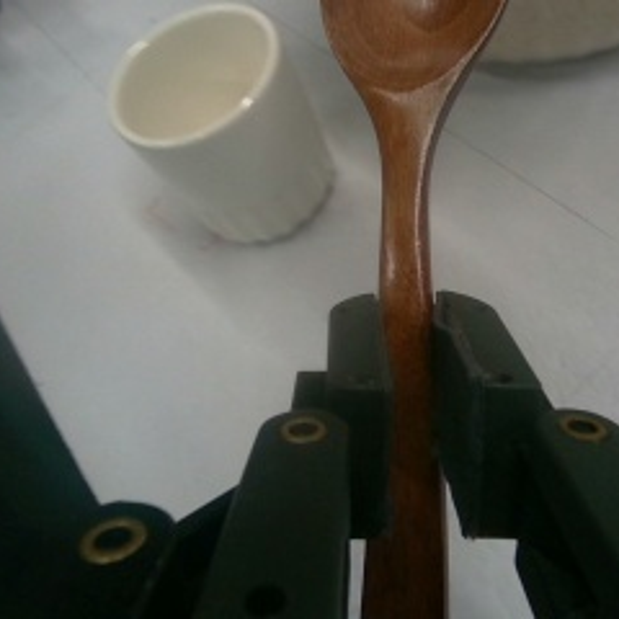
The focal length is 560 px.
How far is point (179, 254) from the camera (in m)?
0.247
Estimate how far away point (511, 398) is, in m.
0.072
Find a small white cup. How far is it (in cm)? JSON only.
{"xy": [207, 104], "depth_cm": 22.7}
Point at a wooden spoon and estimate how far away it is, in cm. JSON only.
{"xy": [406, 42], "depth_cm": 11.3}
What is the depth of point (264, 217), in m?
0.215
